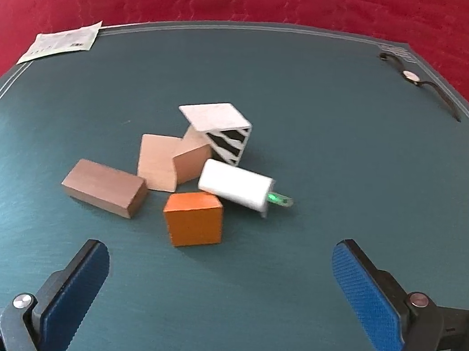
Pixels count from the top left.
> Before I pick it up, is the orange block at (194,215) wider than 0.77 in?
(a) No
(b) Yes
b
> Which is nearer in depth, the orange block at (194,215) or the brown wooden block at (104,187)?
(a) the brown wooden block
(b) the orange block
b
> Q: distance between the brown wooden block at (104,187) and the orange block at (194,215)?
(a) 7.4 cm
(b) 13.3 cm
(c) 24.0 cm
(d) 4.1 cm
a
